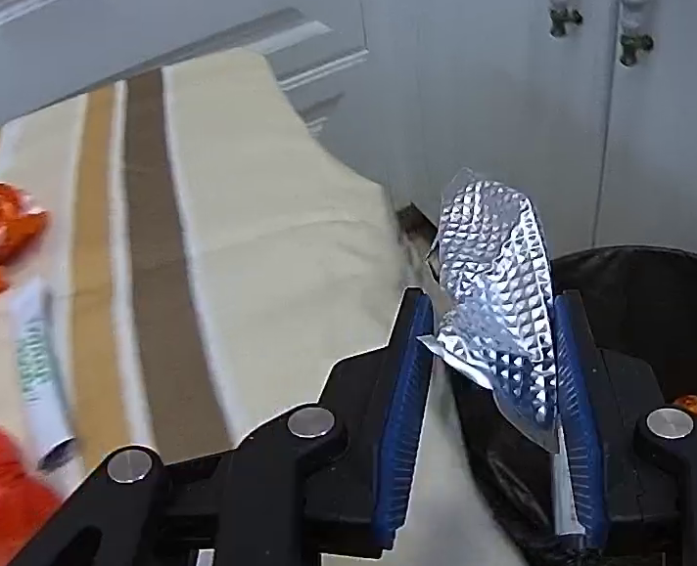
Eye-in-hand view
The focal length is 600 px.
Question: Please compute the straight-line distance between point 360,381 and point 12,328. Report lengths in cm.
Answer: Somewhere around 22.2 centimetres.

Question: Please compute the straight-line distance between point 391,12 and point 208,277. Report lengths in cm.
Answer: Somewhere around 61.3 centimetres.

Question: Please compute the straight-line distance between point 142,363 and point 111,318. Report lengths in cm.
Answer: Somewhere around 3.2 centimetres.

